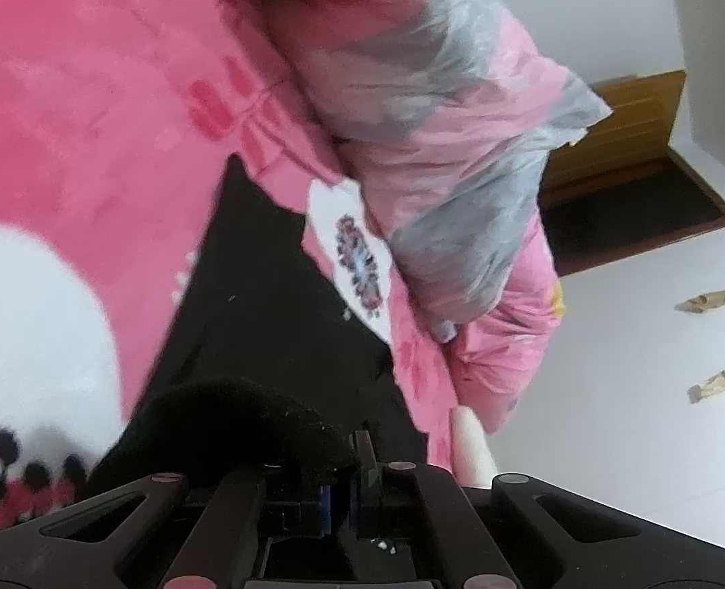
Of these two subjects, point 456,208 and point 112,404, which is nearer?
point 112,404

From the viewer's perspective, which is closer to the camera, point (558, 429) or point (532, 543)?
point (532, 543)

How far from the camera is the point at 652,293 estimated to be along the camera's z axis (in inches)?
79.73

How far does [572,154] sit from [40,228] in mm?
2947

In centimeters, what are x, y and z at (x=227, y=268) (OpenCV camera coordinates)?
(-7.7, -1.6, 28.3)

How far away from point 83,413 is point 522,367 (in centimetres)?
98.0

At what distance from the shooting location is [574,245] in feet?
8.485

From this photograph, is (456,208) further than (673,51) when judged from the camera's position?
No

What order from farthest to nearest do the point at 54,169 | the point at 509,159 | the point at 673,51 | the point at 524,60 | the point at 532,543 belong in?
the point at 673,51 > the point at 509,159 > the point at 524,60 > the point at 54,169 > the point at 532,543

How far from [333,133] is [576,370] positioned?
1674 millimetres

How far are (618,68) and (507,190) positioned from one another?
2386mm

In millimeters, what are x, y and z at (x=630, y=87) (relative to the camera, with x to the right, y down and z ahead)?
(1372, -1072, 2180)

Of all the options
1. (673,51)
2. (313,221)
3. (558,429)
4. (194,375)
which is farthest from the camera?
(673,51)

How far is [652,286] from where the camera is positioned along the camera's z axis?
6.743 feet

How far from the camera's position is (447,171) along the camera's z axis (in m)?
0.657

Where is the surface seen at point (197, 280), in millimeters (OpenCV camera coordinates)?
(-84, -8, 250)

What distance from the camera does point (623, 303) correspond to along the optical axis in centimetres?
205.8

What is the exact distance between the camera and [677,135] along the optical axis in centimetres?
260.7

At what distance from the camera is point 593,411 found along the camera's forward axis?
175.1cm

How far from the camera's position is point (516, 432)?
1.829m

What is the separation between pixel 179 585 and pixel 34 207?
15.2 cm

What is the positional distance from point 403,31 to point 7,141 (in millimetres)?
389

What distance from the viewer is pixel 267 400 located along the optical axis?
0.392 feet
